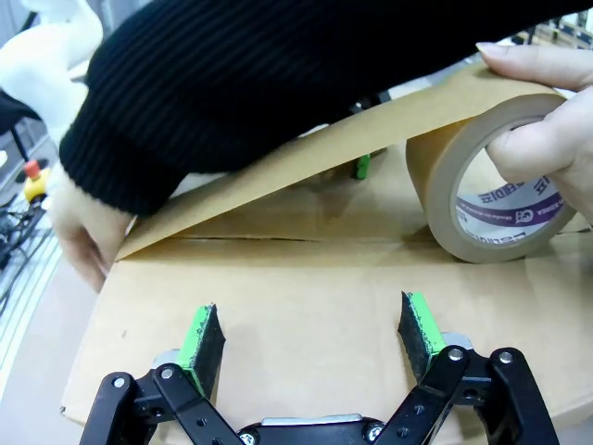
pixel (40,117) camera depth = 45.7 cm
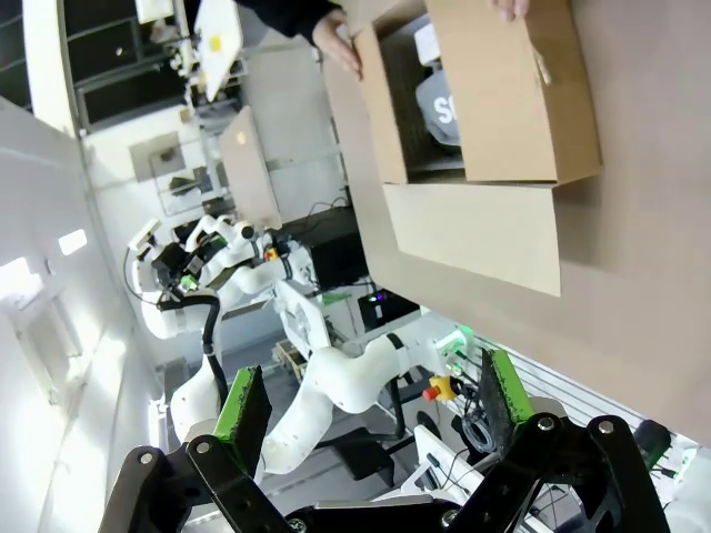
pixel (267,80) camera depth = 382.3 cm
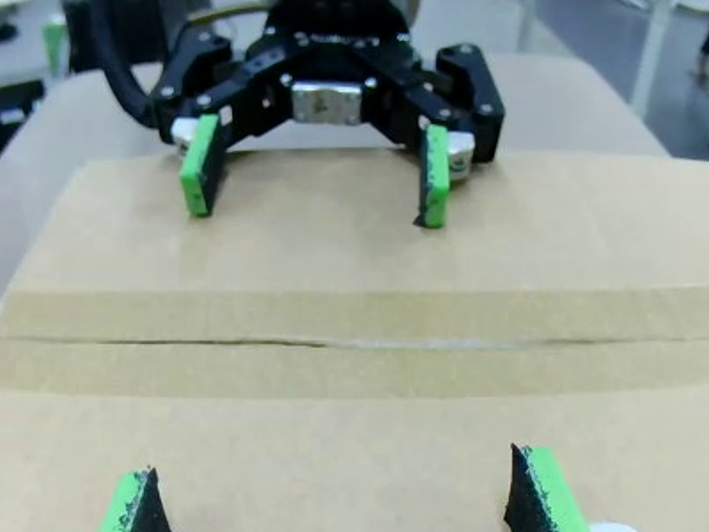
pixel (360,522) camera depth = 14.0 cm
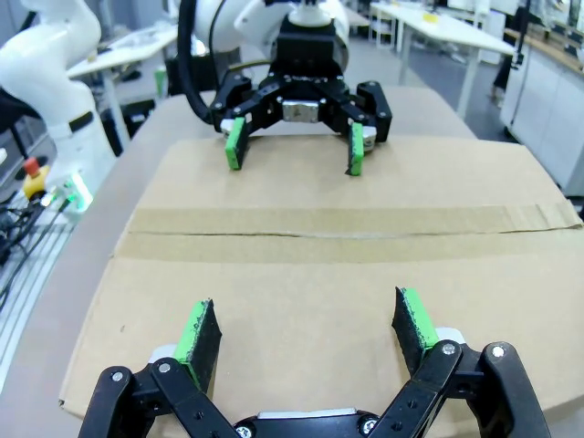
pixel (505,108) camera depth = 222.5 cm
